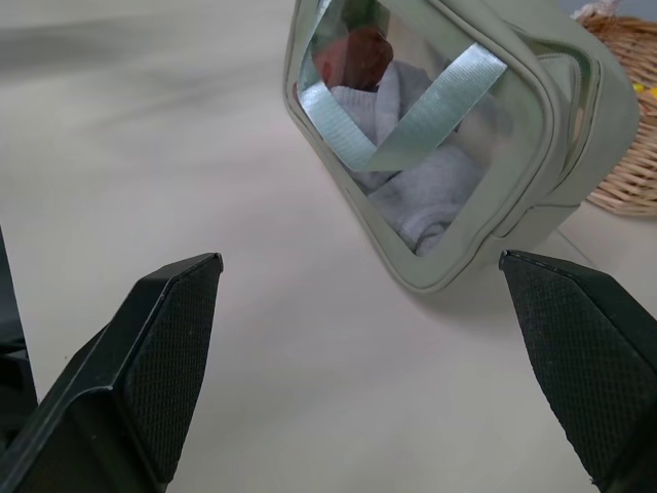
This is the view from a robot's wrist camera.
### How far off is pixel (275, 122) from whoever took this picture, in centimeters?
About 37.0 centimeters

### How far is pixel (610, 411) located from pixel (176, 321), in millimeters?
About 73 millimeters

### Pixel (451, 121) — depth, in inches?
About 8.3 inches

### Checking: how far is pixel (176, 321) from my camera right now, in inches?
About 2.8 inches

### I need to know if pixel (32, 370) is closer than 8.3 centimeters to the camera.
Nope

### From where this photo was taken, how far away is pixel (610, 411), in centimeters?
About 6.3 centimeters

